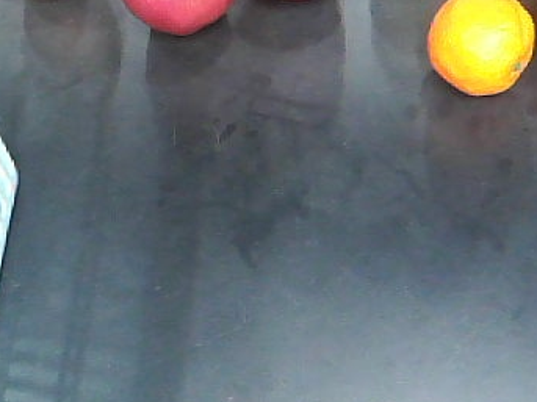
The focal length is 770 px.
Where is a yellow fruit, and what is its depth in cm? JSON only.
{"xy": [479, 39], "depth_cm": 53.7}
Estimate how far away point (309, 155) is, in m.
0.56
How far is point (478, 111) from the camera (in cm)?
58.2
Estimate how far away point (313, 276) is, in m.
0.52
